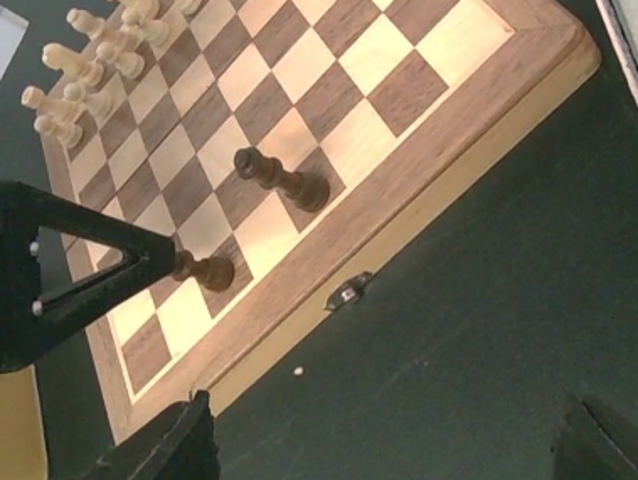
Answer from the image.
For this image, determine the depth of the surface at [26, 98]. approx. 17.2in
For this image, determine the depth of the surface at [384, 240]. approx. 10.9in
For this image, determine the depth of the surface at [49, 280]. approx. 18.3in
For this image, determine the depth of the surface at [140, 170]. approx. 15.1in
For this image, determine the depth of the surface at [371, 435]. approx. 10.8in
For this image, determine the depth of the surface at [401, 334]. approx. 10.9in
